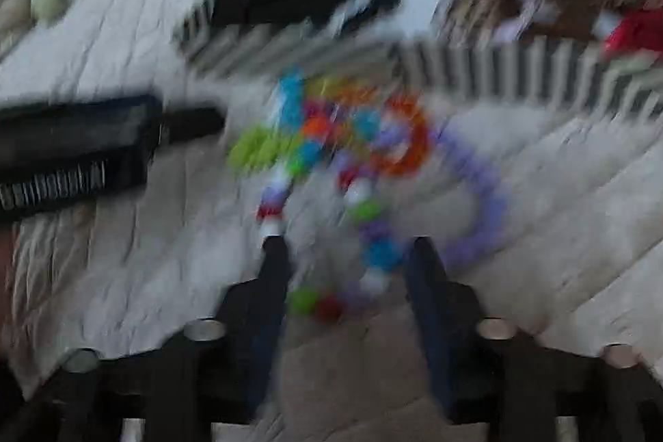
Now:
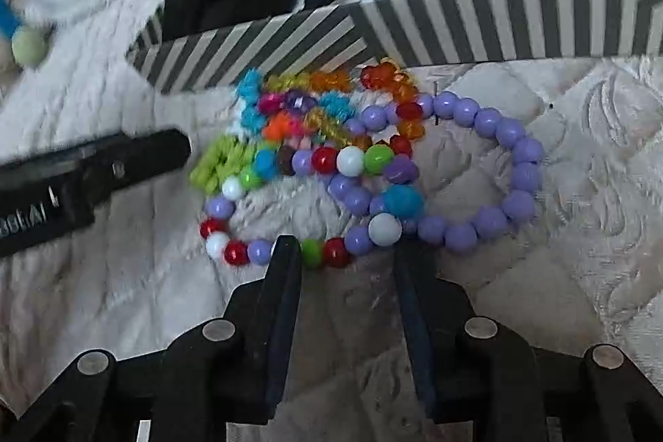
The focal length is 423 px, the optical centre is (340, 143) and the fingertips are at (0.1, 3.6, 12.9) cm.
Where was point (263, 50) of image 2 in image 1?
[304, 59]
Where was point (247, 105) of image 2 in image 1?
[286, 103]
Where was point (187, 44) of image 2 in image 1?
[234, 40]
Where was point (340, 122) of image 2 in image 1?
[366, 133]
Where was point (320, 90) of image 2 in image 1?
[353, 103]
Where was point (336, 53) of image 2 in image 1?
[369, 73]
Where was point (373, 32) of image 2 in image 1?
[403, 64]
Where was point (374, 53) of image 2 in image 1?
[400, 79]
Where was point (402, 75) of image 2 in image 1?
[421, 106]
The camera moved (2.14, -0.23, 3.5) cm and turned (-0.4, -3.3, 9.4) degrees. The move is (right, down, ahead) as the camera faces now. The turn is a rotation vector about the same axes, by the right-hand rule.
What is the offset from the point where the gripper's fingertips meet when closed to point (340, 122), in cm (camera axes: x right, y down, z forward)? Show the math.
In image 1: (366, 133)
Lens distortion: small
Corrected for the turn = (366, 133) rotated by (0.4, 3.3, -9.4) degrees = (388, 124)
Shift in x = 388 - 340 = 48 px
Pixels from centre = 388 - 340 = 48 px
Depth = (focal length × move right - pixels from centre × move ahead) / shift = (423 × 2.14 - 48 × 3.5) / 48 = (905.22 - 168) / 48 = 737.22 / 48 = 15.4 cm
Right of the camera = (x - centre x) × depth / focal length = (340 - 340) × 15.4 / 423 = 0.0 cm
Down from the camera = (y - centre y) × depth / focal length = (122 - 143) × 15.4 / 423 = -0.8 cm
Offset = (right, down, depth) - fingertips = (0.0, -0.8, 15.4) - (0.1, 3.6, 12.9) = (-0.1, -4.4, 2.5) cm
If I closed now, would that point be between the fingertips? no
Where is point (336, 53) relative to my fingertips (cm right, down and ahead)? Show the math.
In image 1: (369, 73)
Lens distortion: small
Corrected for the turn = (369, 73) rotated by (0.4, 3.3, -9.4) degrees = (381, 64)
Shift in x = 381 - 336 = 45 px
Pixels from centre = 381 - 340 = 41 px
Depth = (focal length × move right - pixels from centre × move ahead) / shift = (423 × 2.14 - 41 × 3.5) / 45 = (905.22 - 143.5) / 45 = 761.72 / 45 = 16.9 cm
Right of the camera = (x - centre x) × depth / focal length = (336 - 340) × 16.9 / 423 = -0.2 cm
Down from the camera = (y - centre y) × depth / focal length = (53 - 143) × 16.9 / 423 = -3.6 cm
Offset = (right, down, depth) - fingertips = (-0.2, -3.6, 16.9) - (0.1, 3.6, 12.9) = (-0.3, -7.2, 4.0) cm
If I closed now, would that point be between the fingertips? no
